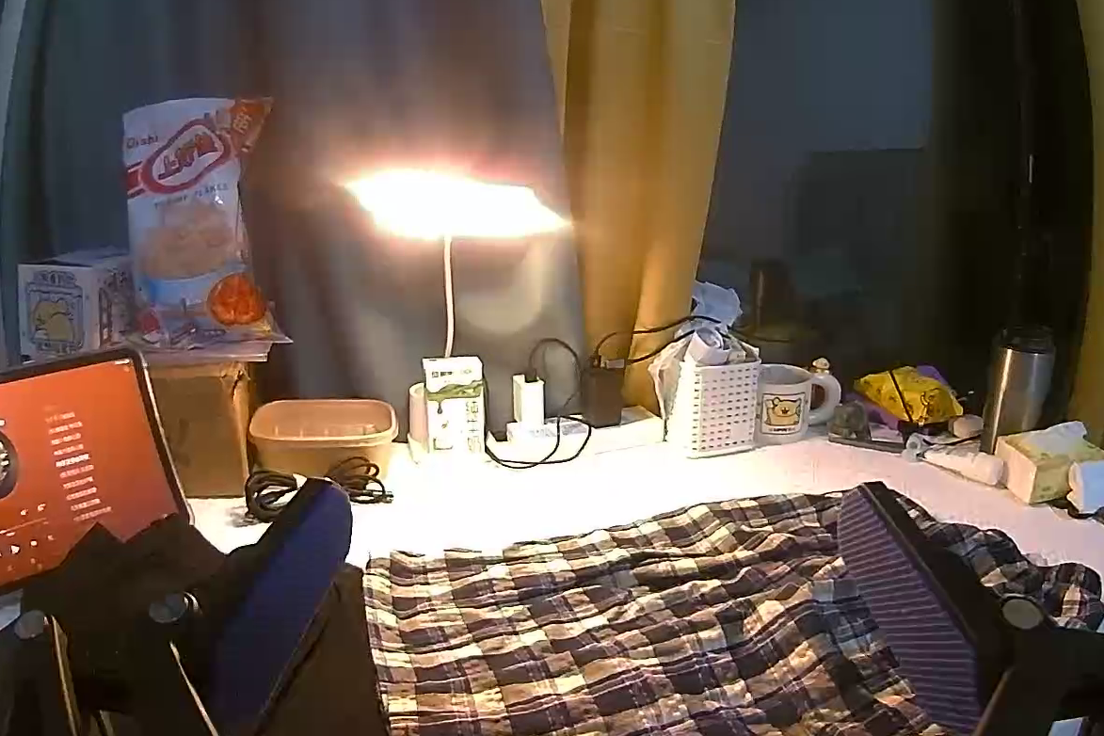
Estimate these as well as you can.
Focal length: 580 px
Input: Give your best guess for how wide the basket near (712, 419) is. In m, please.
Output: 0.108m
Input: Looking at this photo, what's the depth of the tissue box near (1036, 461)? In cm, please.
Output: 47.7cm
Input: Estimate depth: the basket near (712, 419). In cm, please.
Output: 67.9cm
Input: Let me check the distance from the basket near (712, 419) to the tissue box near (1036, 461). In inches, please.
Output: 15.5in
